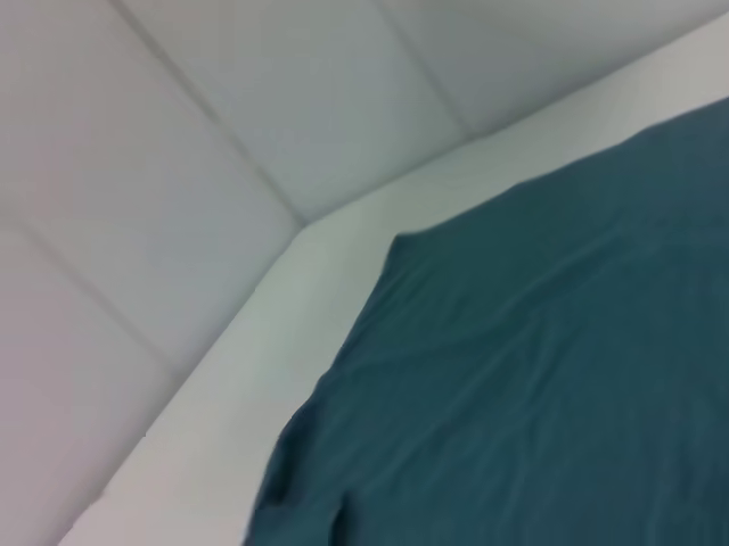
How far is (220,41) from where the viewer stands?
1065 mm

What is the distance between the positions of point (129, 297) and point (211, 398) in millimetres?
228

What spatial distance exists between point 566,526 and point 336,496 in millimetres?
199

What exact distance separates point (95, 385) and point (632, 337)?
736 millimetres

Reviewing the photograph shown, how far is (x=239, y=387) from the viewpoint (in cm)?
85.0

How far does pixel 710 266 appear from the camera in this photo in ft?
1.505

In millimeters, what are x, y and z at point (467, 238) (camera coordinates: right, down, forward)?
(105, -41, 750)

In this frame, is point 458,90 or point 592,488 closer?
point 592,488

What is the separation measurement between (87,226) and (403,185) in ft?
1.530

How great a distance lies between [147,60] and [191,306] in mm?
406

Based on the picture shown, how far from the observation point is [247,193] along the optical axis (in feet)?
3.979

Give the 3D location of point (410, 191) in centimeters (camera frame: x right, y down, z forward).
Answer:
(5.9, -12.6, 102.7)

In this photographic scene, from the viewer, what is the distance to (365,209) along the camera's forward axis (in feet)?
3.641

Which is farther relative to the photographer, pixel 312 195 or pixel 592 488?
pixel 312 195

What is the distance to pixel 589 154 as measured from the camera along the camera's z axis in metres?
0.722

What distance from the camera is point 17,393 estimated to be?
868 millimetres

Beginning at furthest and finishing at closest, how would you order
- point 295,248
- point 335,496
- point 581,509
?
point 295,248, point 335,496, point 581,509

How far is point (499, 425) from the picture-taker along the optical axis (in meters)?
0.468

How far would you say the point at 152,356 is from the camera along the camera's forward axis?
1007 mm

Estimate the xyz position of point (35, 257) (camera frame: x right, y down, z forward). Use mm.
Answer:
(-444, -25, 924)

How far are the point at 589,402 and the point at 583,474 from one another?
5.6 centimetres

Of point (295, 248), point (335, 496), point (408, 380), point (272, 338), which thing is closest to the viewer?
point (335, 496)
